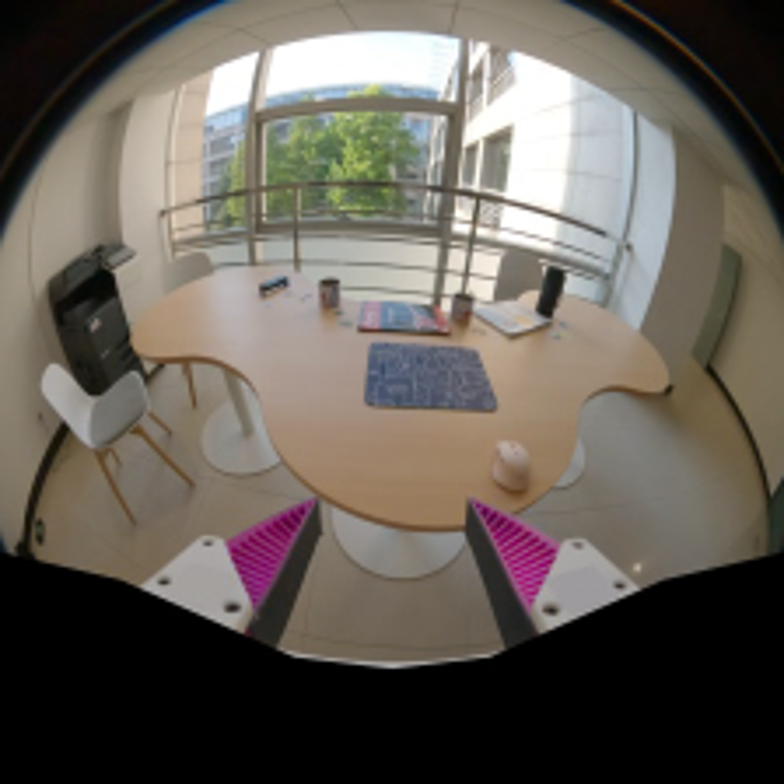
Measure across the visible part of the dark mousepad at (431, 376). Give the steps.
True size ≈ 30.7 cm
Opposite edges: (365, 374), (488, 379)
Apparent size = sqrt((488 - 365)^2 + (379 - 374)^2) = 123 px
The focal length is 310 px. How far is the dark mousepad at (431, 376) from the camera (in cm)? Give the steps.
Distance = focal length * true size / apparent size = 310 * 30.7 / 123 = 77.4 cm
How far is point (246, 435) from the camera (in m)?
1.510
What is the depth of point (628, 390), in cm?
80.3
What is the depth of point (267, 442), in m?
1.490
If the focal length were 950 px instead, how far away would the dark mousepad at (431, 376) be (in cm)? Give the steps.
Distance = focal length * true size / apparent size = 950 * 30.7 / 123 = 237.1 cm
